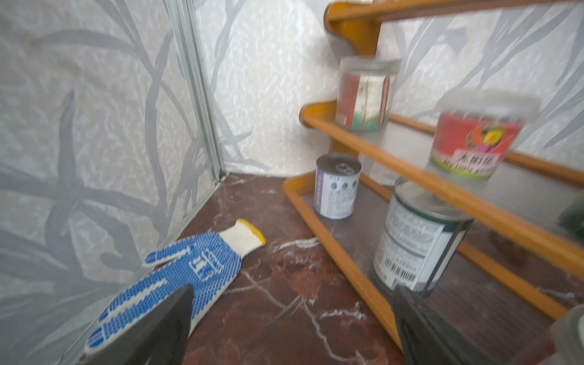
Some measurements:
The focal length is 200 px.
the metal tins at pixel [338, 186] distance (gripper tips) = 0.245m
